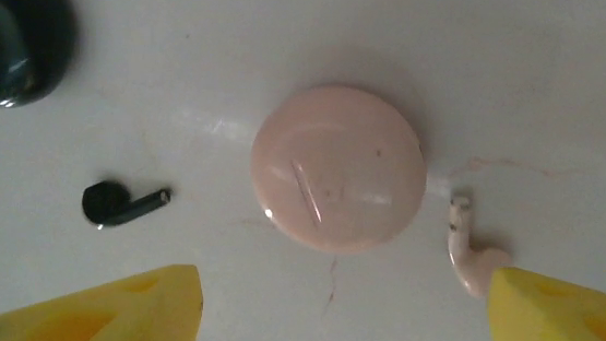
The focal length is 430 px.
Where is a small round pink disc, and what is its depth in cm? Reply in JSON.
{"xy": [339, 165], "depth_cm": 12.1}
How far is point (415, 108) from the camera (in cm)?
12.0
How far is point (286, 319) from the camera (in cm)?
17.1
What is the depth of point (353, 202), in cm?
12.1
